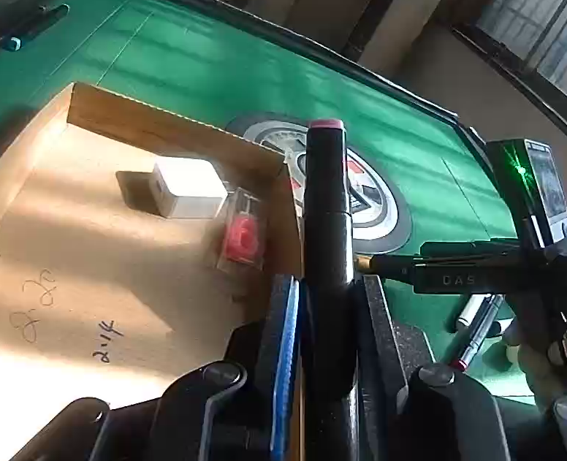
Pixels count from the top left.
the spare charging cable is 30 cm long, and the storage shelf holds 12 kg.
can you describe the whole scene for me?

a black gripper is holding a dark, marker-like stick upright over a green work surface. a shallow cardboard box with a couple of small items and some handwriting is on the left, and another black gripper reaches in from the right. there's a round emblem on the surface and a few pens near the edges.

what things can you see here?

cardboard box, white block, clear container with something red, black marker-like stick, gripper, second gripper arm, pens, round emblem, green surface

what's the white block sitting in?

it's in the open cardboard box, next to a small clear container with something red in it.

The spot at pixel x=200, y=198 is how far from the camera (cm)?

33.1

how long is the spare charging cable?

the spare charging cable is 30 cm long.

